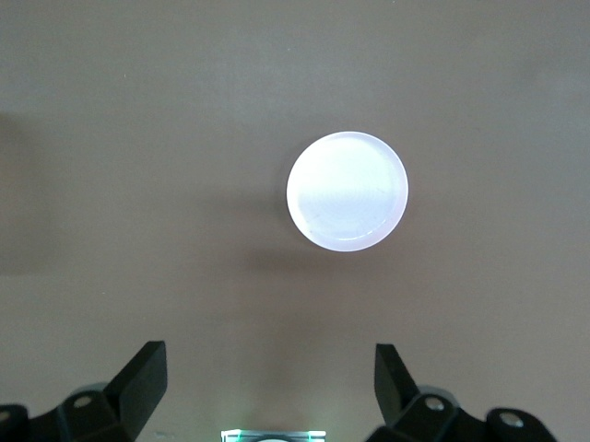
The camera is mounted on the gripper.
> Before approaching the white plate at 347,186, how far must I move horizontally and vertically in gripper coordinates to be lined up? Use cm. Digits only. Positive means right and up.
(9.2, 7.0)
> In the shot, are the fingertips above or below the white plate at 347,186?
below
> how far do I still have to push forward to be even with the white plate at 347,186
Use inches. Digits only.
15.7
